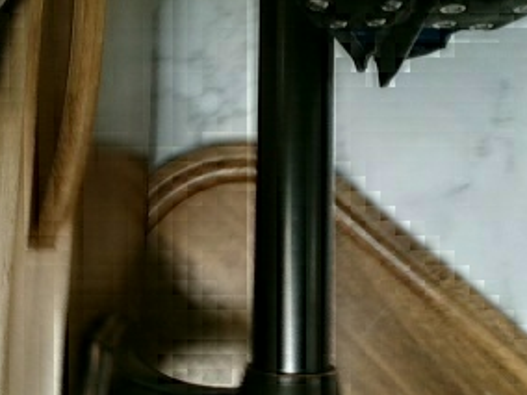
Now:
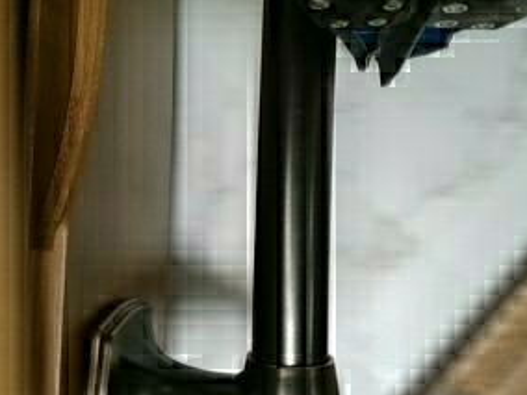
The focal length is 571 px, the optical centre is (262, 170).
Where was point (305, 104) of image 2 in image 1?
moved
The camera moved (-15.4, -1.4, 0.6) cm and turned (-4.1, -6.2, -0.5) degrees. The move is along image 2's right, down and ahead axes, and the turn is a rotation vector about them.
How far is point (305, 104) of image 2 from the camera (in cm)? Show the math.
Same point in image 1: it moved, so can't triangulate
Estimated depth: about 12.2 cm
